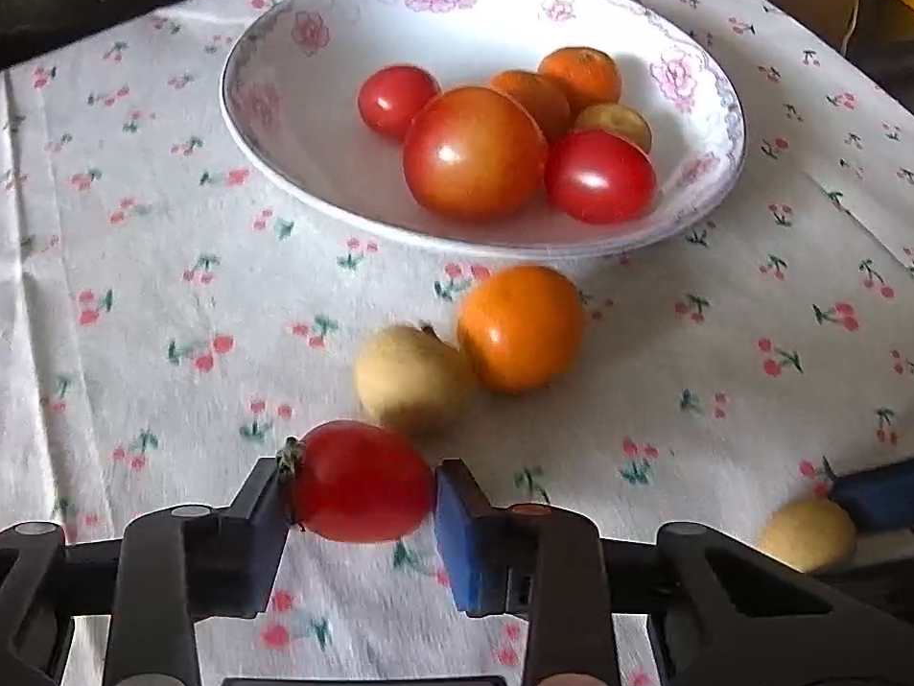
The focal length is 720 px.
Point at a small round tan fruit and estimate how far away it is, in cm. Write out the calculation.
Pixel: (412, 384)
Opposite edges: (364, 344), (457, 418)
Apparent size = sqrt((457 - 364)^2 + (418 - 344)^2) = 119 px
Actual size: about 2.8 cm
Distance = focal length * actual size / apparent size = 720 * 2.8 / 119 = 16.9 cm
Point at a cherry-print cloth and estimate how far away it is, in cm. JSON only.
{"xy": [44, 296], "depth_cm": 20.7}
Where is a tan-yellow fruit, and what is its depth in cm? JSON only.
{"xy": [620, 119], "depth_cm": 21.2}
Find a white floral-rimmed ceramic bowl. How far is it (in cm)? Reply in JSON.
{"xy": [295, 72], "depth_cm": 25.2}
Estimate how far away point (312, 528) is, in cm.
13.9
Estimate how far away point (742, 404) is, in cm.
17.7
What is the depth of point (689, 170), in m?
0.213
